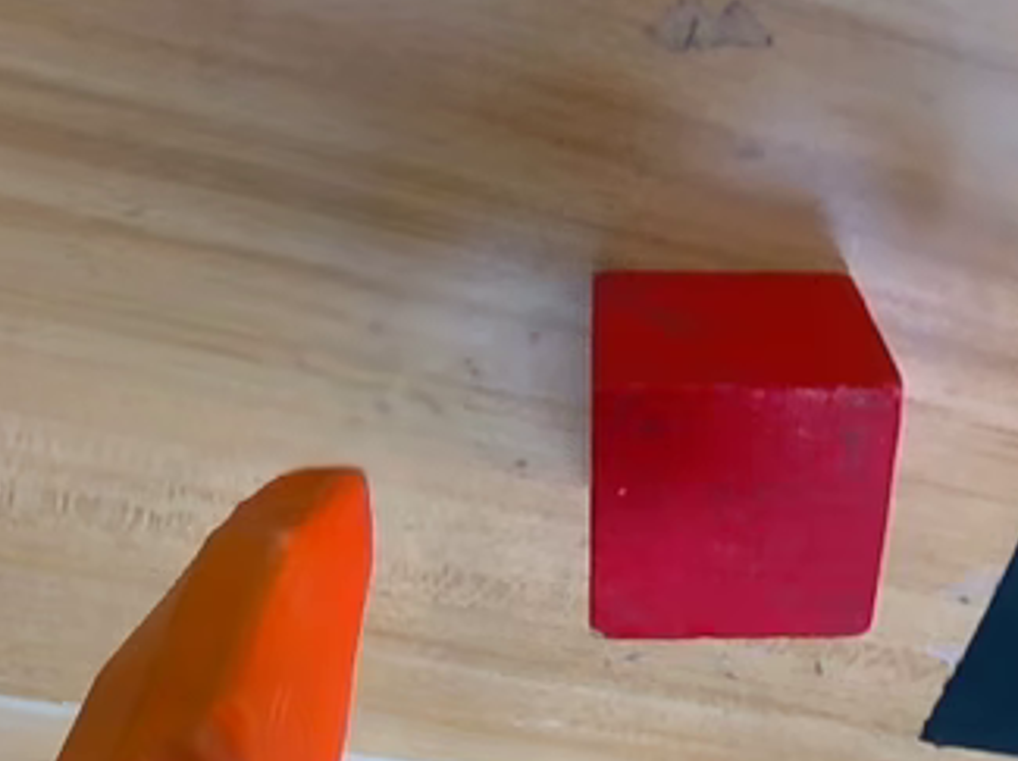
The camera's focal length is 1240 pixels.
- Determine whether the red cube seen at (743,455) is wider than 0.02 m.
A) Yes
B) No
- A)
